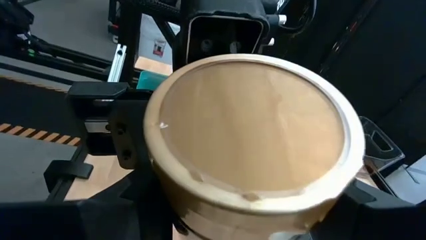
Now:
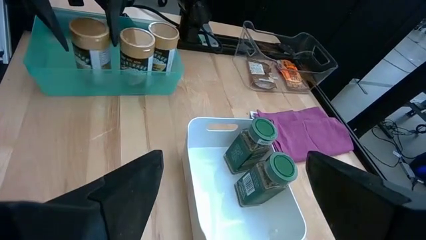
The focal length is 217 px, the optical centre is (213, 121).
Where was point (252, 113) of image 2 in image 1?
hidden
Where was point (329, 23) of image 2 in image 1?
[379, 106]
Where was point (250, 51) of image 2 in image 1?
hidden
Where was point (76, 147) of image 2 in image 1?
hidden
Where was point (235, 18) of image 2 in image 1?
hidden
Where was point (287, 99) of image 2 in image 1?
hidden
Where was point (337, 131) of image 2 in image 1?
hidden
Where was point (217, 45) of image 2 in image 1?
hidden
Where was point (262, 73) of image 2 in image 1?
hidden
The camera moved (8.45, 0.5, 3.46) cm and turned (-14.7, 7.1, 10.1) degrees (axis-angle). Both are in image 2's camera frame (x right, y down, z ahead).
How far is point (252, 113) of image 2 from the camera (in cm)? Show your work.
Same point in image 1: hidden, so can't triangulate
Depth by eye ~ 50.7 cm
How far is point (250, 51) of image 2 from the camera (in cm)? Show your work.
Same point in image 1: hidden, so can't triangulate
Depth by eye ~ 53.4 cm
